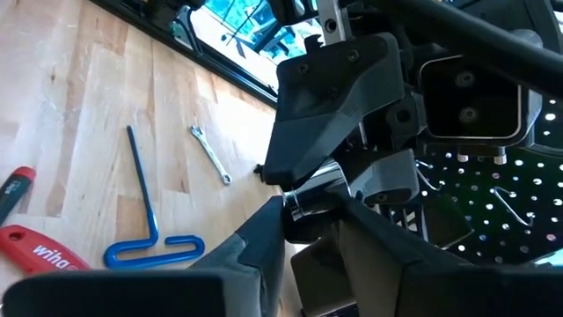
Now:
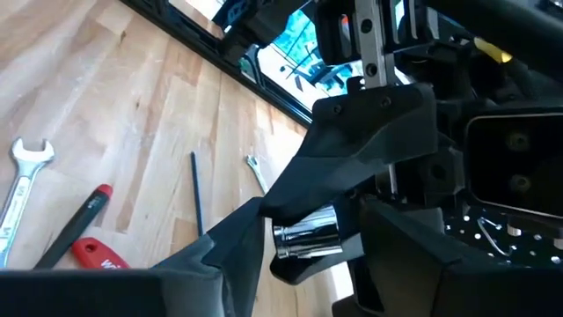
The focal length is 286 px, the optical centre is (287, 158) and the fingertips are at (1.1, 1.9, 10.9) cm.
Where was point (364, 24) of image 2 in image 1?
out of view
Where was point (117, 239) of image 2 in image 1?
[49, 223]
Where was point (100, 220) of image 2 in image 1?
[25, 206]
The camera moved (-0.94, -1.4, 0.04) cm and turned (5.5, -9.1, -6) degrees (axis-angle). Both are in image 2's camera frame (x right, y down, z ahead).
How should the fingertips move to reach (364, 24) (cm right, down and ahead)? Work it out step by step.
Same point in image 1: out of view, so can't triangulate
Depth by eye ≈ 13.5 cm
Right of the camera = (x − centre x) × depth / focal length = (364 − 287) × 13.5 / 286 = 3.6 cm
Down from the camera = (y − centre y) × depth / focal length = (24 − 158) × 13.5 / 286 = -6.3 cm
Offset = (right, down, depth) − fingertips = (3.6, -6.3, 13.5) − (1.1, 1.9, 10.9) = (2.5, -8.2, 2.6) cm
Is that point where the fingertips would close? no
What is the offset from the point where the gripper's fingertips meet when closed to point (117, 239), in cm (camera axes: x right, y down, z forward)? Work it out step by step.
Same point in image 1: (49, 223)
Lens distortion: small
Without the rotation = (49, 223) rotated by (-5.5, 9.1, 6) degrees = (107, 223)
Parallax in y = 223 − 239 = -16 px
Pixels from centre = 223 − 158 = 65 px
Depth = (focal length × move down − pixels from centre × move ahead) / parallax = (286 × (-1.4) − 65 × 0.04) / (-16) = (-400.4 − 2.6) / (-16) = -403 / (-16) = 25.2 cm
Right of the camera = (x − centre x) × depth / focal length = (117 − 287) × 25.2 / 286 = -15.0 cm
Down from the camera = (y − centre y) × depth / focal length = (239 − 158) × 25.2 / 286 = 7.1 cm
Offset = (right, down, depth) − fingertips = (-15.0, 7.1, 25.2) − (1.1, 1.9, 10.9) = (-16.1, 5.2, 14.3) cm
Is that point where the fingertips would close? no
